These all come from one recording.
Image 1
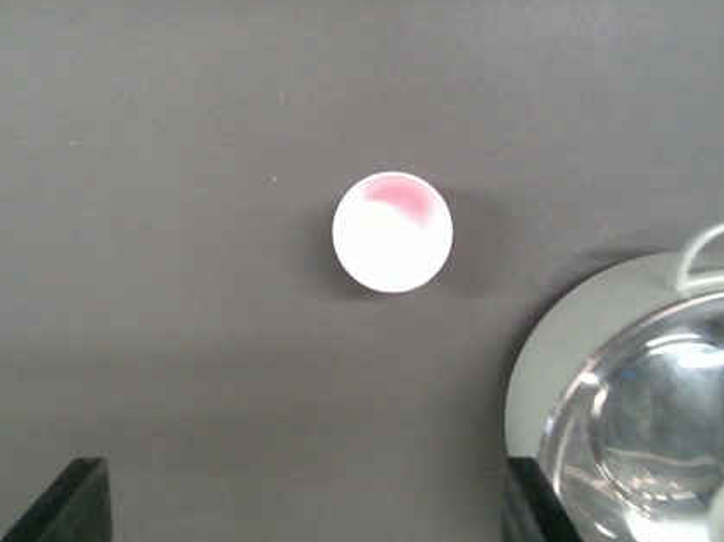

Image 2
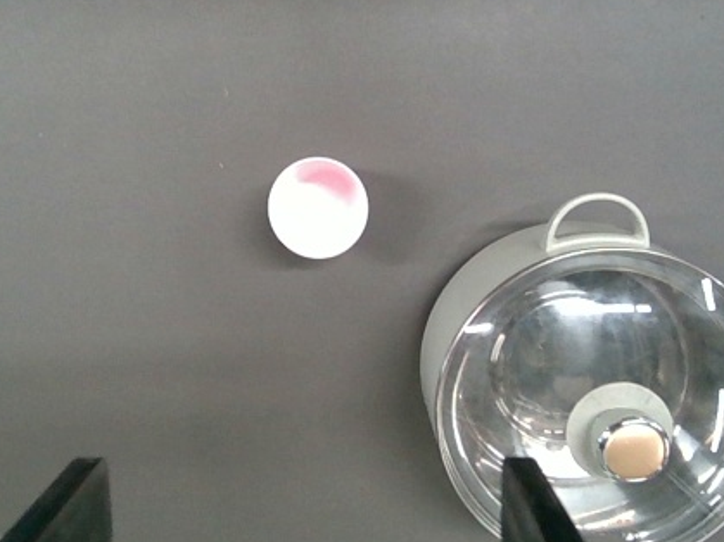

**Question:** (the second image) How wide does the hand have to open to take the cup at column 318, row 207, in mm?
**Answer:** 82

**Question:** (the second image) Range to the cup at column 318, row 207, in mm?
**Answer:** 548

